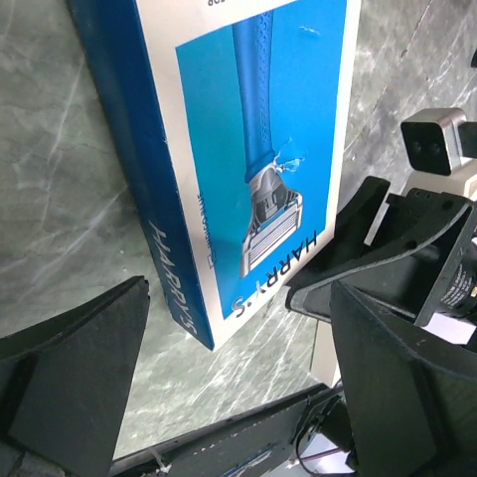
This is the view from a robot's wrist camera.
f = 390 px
Q1. Is the pointing axis of your fingers within 3cm of the box at (x=226, y=93)? Reply YES or NO.
A1. NO.

Q2. how far do I still have to push forward to be even with the box at (x=226, y=93)
Report lengths in cm.
A2. 4.2cm.

